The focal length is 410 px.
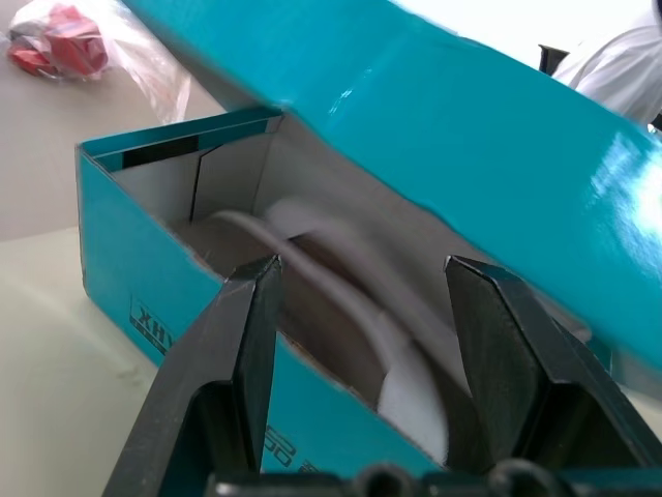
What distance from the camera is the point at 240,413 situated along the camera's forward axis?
0.062m

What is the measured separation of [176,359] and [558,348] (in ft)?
0.196

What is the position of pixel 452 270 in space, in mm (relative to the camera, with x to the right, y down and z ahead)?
(29, 5, 97)

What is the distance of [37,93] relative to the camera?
34.3cm

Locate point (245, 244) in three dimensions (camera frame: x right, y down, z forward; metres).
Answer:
(-0.049, -0.004, 0.236)

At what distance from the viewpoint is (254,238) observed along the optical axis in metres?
0.239

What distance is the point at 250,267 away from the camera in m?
0.087

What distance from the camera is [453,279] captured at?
0.313 feet

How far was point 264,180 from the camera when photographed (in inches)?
10.99

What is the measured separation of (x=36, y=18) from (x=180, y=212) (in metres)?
0.278

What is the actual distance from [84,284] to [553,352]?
0.223 m

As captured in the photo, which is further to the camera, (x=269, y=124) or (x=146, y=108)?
(x=146, y=108)

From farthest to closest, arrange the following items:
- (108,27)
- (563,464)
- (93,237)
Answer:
(108,27), (93,237), (563,464)

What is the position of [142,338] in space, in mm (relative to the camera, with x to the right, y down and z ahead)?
(-93, 43, 201)

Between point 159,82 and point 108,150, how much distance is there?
23.5 cm

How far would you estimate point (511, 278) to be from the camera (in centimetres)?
8.0

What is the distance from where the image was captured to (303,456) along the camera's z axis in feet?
0.486

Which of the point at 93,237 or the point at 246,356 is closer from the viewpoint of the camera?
the point at 246,356

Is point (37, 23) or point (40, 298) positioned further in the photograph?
point (37, 23)

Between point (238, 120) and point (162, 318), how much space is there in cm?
11.5

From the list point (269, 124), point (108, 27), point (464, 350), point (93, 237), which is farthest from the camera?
point (108, 27)

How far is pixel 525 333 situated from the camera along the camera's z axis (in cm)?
6.5

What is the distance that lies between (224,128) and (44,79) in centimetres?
26.0
